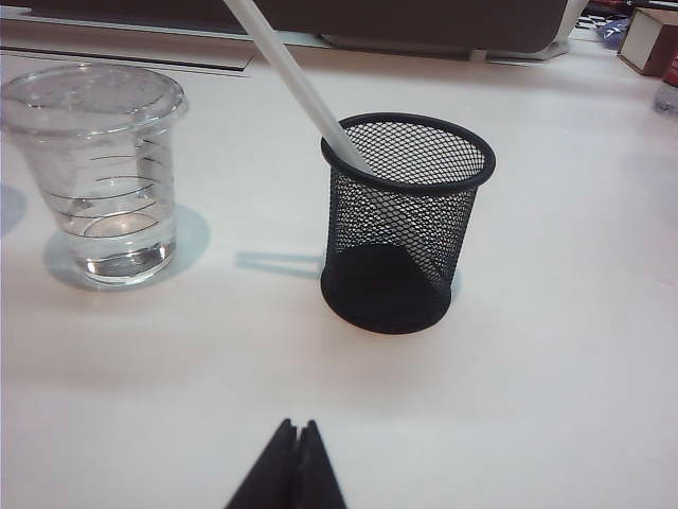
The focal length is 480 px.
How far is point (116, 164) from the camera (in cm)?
24.2
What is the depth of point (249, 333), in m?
0.273
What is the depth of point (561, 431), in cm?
24.0
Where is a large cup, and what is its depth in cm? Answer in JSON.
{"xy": [88, 126], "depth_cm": 22.7}
